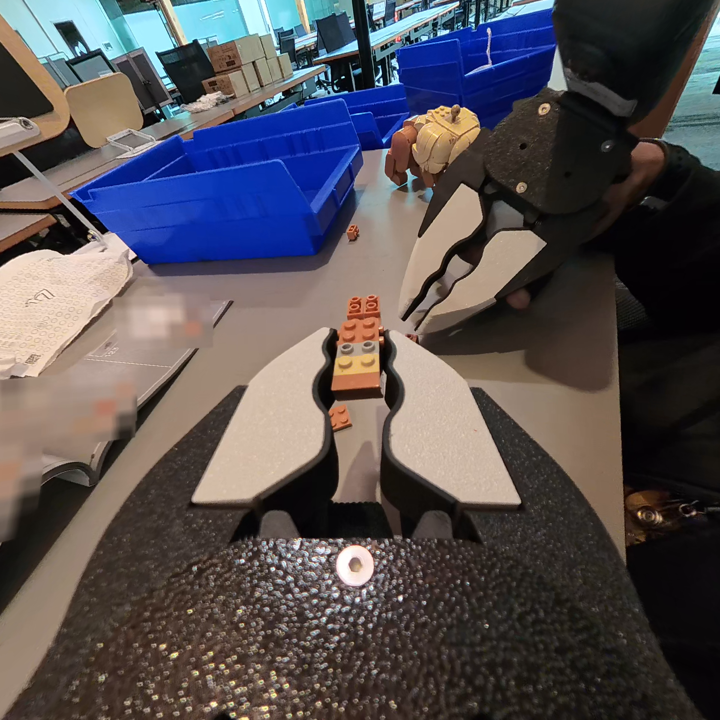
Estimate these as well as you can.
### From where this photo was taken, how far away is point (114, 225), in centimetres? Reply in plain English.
Around 37.4cm.

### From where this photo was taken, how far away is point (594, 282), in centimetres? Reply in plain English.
Around 23.6cm.

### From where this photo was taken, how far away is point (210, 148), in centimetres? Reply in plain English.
Around 47.0cm.

